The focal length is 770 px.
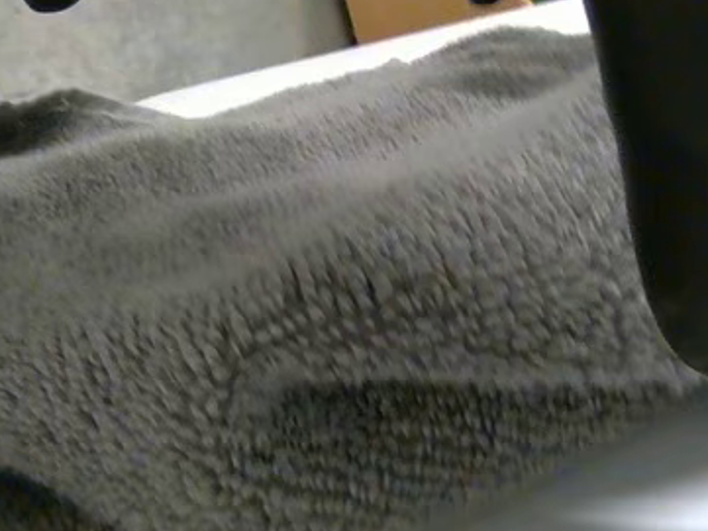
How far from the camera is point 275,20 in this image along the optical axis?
3.728ft

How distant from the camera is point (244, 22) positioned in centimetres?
106.1

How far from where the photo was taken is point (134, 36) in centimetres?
85.8

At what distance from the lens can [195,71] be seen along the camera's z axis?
956 millimetres

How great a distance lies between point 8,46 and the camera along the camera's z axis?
27.62 inches

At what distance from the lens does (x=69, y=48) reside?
0.772 m
